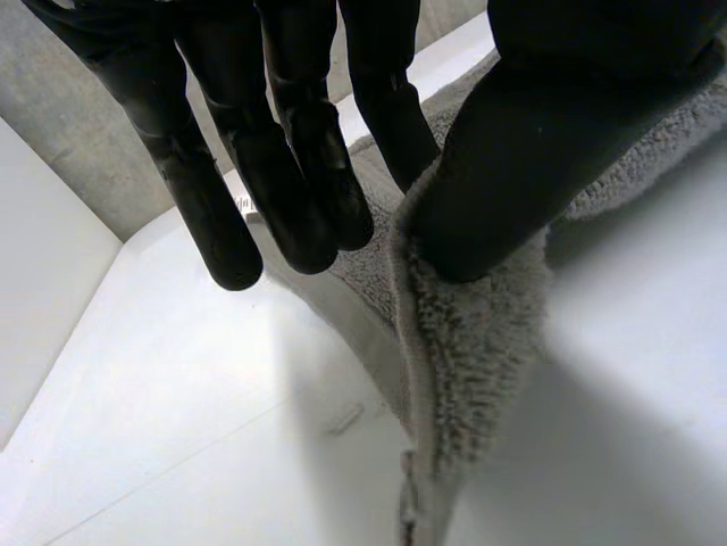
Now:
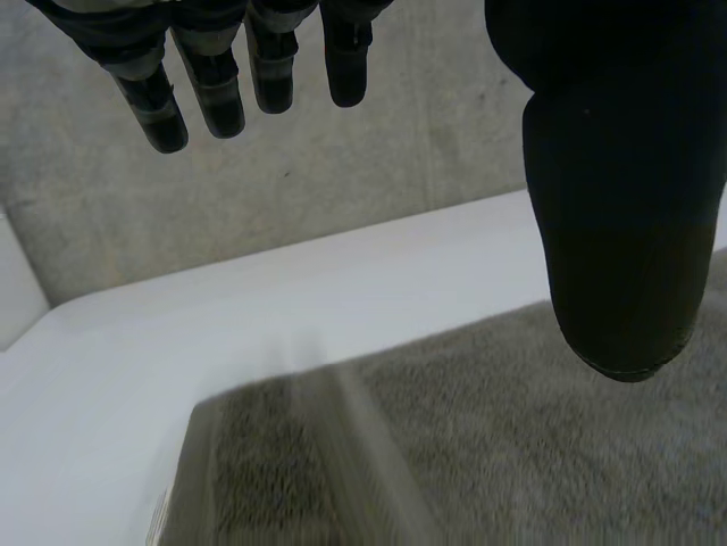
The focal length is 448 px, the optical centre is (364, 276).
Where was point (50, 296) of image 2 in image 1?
[118, 234]
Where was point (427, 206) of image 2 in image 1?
[433, 35]
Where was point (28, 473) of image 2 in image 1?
[157, 333]
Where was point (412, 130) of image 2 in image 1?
out of view
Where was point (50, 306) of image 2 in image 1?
[122, 242]
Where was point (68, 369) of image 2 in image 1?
[156, 270]
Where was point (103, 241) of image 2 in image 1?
[142, 170]
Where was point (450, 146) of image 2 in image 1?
out of view
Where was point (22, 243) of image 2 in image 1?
[76, 193]
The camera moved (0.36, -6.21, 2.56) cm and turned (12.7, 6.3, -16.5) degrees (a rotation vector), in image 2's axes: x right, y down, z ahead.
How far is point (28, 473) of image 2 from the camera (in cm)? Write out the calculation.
In image 1: (157, 333)
Lens distortion: small
With the camera's turn undone = (157, 333) rotated by (-12.7, -6.3, 16.5) degrees = (60, 367)
Parallax in y = 367 - 473 = -106 px
Pixels from centre = 367 - 276 = 91 px
Depth = (focal length × move down - pixels from centre × move ahead) / parallax = (448 × (-6.21) - 91 × 2.56) / (-106) = (-2782.08 - 232.96) / (-106) = -3015.04 / (-106) = 28.4 cm
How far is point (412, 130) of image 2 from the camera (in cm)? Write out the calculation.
In image 1: out of view, so can't triangulate
Depth ≈ 65.4 cm
